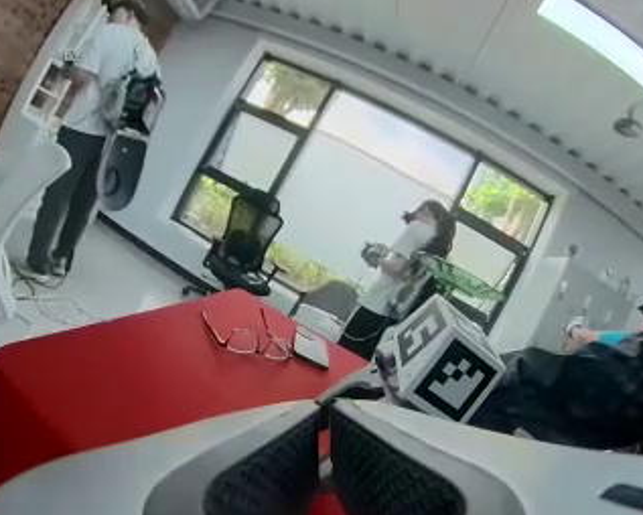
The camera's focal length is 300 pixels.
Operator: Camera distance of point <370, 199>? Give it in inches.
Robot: around 120.1 in
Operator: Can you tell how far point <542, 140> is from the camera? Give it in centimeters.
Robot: around 244.8 cm
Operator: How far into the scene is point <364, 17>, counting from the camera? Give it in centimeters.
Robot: around 226.7 cm
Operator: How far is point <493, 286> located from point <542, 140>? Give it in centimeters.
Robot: around 153.9 cm
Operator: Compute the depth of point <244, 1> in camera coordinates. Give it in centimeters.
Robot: around 272.2 cm
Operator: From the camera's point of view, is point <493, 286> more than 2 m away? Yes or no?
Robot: yes
